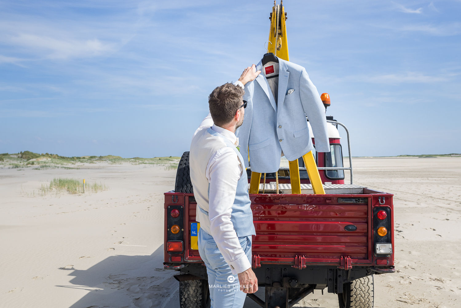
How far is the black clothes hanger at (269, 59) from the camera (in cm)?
352.3
